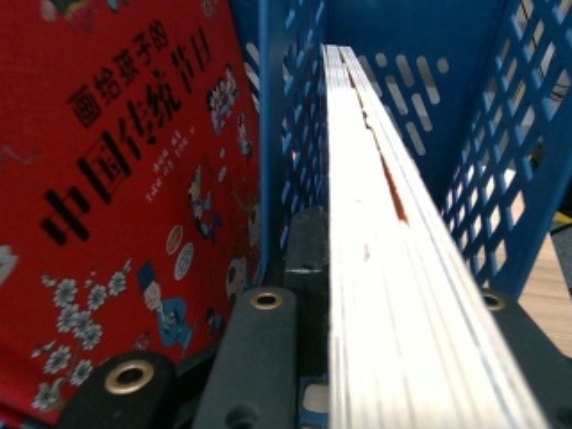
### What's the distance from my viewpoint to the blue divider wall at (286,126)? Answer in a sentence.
The camera sees the blue divider wall at (286,126) at a depth of 12.0 centimeters.

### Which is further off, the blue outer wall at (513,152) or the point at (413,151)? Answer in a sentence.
In this photo, of the blue outer wall at (513,152) and the point at (413,151), the more distant one is the point at (413,151).

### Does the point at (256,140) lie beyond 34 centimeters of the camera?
Nope.

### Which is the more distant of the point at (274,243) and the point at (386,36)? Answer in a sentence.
Of the point at (274,243) and the point at (386,36), the more remote from the camera is the point at (386,36).

